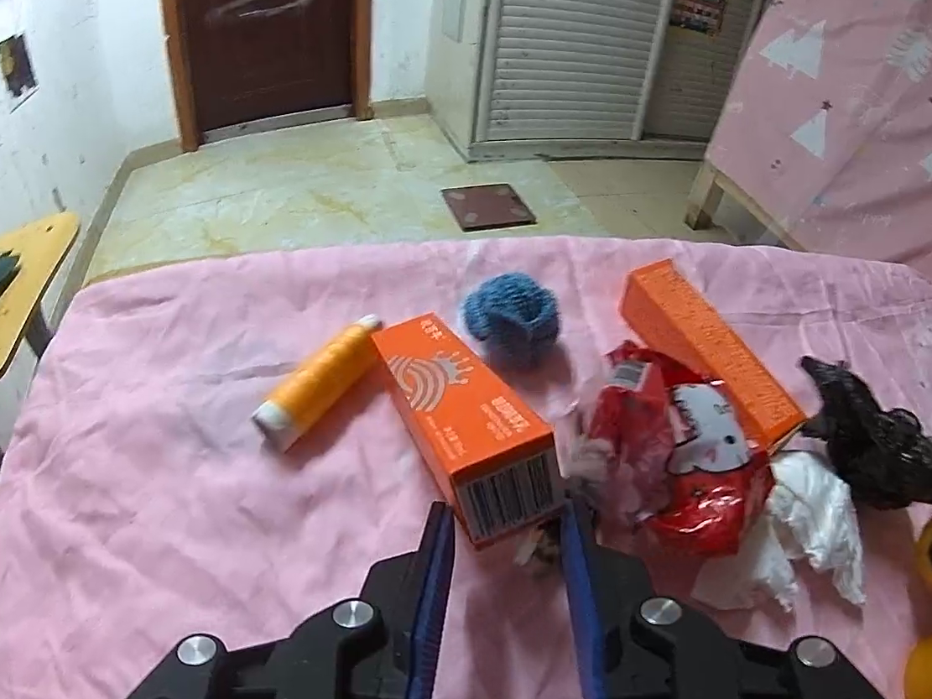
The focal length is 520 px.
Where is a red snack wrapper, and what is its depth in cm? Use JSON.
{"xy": [668, 425], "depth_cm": 12.7}
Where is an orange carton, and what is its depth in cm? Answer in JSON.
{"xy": [491, 456], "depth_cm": 10.5}
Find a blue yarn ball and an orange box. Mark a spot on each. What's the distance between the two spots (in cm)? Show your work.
Blue yarn ball: pixel (509, 312), depth ≈ 17.7 cm
Orange box: pixel (663, 308), depth ≈ 19.4 cm
Gap across the image ≈ 6.1 cm
Depth gap = 19.4 - 17.7 = 1.7 cm
Total distance = √(gap across the image² + depth gap²) = √(6.1² + 1.7²) = 6.3 cm
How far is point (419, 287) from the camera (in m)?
0.214
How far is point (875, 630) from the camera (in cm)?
13.7
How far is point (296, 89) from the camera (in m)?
1.906
